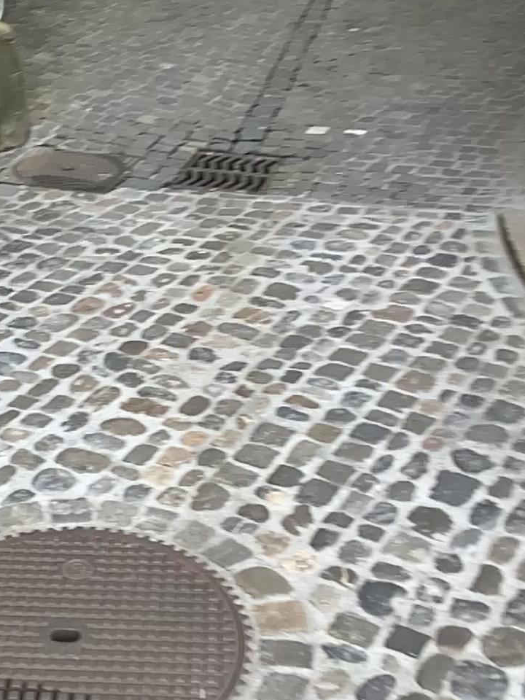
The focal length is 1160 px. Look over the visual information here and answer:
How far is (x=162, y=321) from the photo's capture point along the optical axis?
3533 mm

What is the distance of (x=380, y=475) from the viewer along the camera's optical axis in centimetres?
281

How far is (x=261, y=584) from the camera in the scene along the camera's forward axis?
2425 millimetres

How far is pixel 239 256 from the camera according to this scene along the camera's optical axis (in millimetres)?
4033

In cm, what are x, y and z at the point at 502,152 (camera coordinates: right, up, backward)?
(101, 84, -503)

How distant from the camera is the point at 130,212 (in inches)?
175

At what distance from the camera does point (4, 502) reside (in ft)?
8.68

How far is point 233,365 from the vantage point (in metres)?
3.28

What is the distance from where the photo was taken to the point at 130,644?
224 centimetres

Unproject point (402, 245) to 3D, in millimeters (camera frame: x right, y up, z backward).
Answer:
(494, 370, -4151)

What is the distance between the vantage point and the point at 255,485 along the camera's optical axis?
2743mm

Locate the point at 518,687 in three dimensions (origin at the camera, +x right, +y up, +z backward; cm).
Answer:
(46, -62, -218)

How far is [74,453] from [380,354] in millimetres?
985

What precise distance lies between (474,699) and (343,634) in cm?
28
